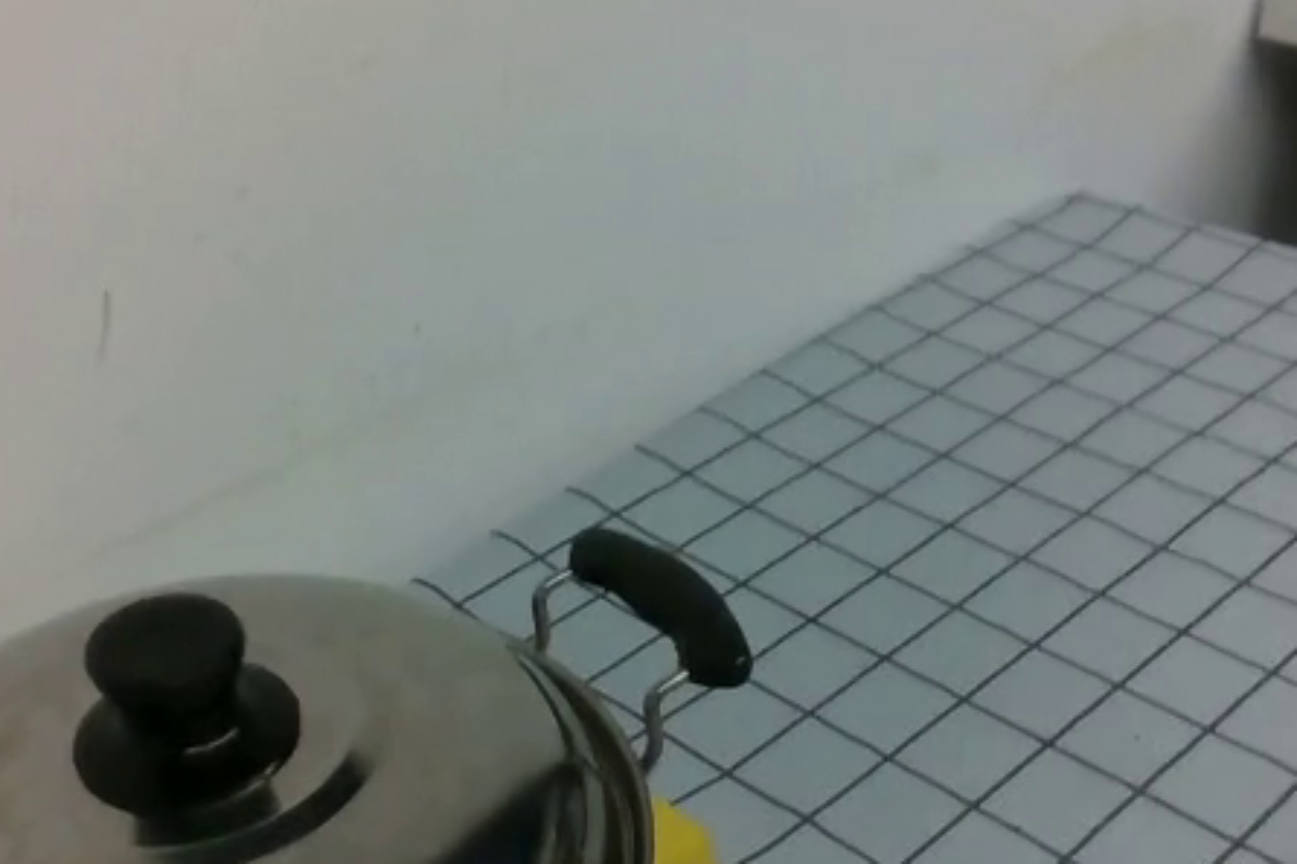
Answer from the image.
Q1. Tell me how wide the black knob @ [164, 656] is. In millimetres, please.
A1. 36 mm.

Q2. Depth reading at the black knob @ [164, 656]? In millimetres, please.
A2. 414 mm.

